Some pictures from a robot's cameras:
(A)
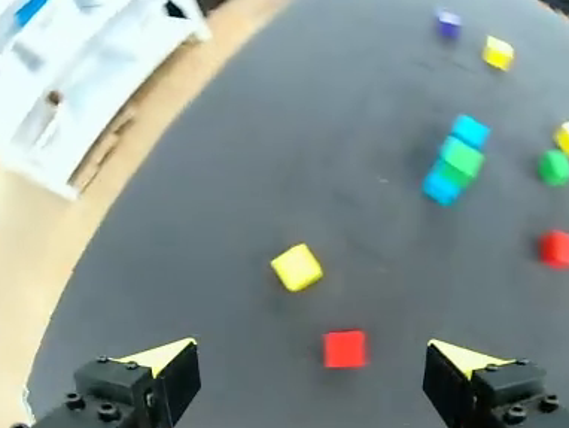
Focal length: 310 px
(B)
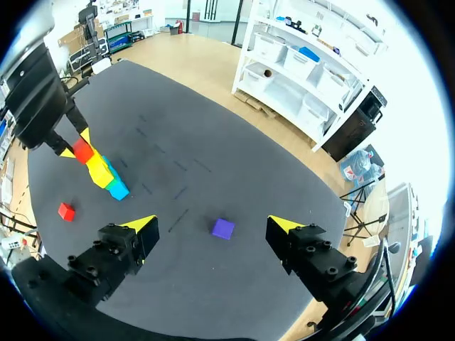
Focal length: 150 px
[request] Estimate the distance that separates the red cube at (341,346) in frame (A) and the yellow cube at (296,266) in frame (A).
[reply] 82 mm.
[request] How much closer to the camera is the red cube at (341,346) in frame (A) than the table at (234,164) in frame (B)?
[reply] 75 mm.
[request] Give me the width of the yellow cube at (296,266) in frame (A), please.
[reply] 39 mm.
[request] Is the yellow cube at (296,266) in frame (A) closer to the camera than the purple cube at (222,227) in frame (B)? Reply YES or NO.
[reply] NO.
